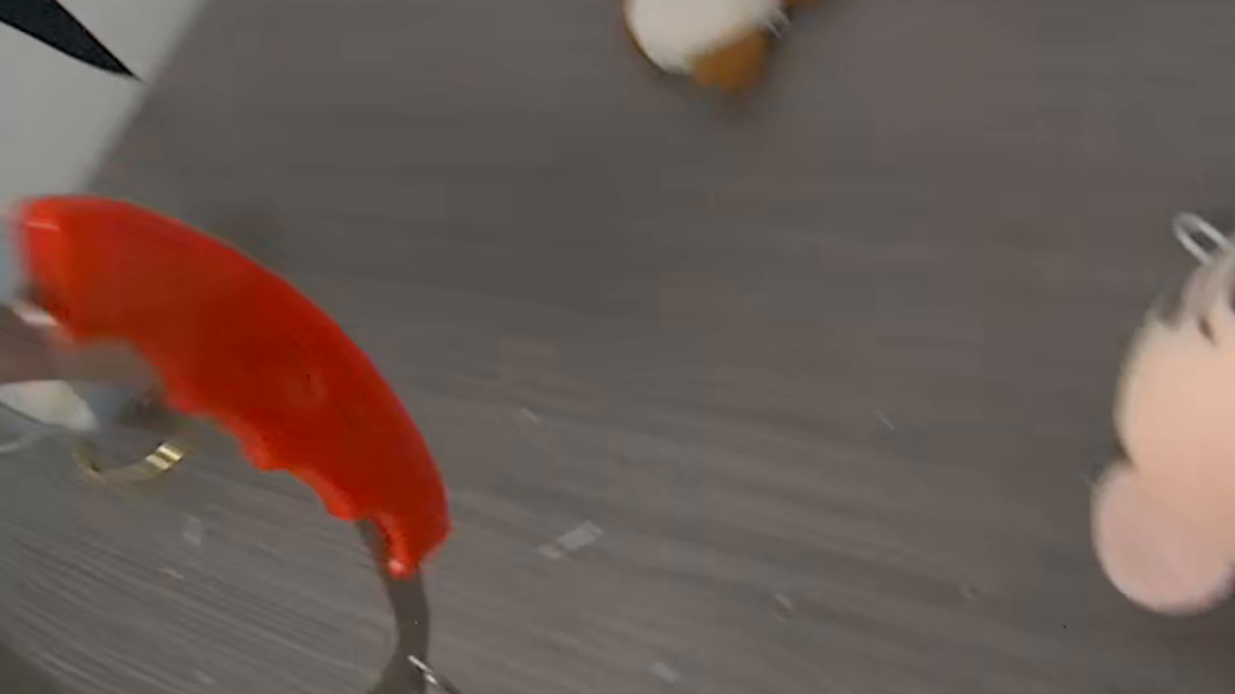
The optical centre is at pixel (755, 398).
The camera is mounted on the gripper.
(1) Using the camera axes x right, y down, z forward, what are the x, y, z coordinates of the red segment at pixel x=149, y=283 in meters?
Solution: -0.084, -0.021, 0.172
